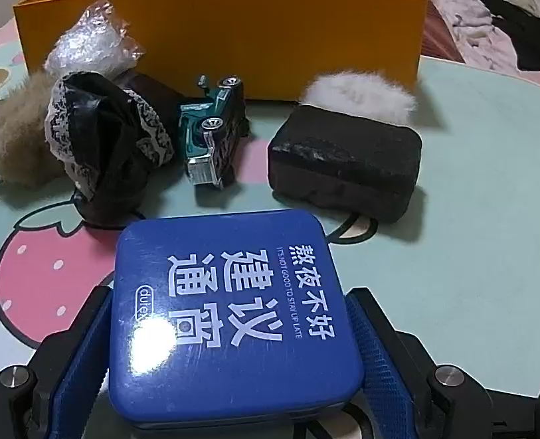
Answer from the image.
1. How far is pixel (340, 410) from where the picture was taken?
10.5 cm
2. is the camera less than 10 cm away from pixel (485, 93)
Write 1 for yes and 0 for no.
0
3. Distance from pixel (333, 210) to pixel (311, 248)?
4.9 cm
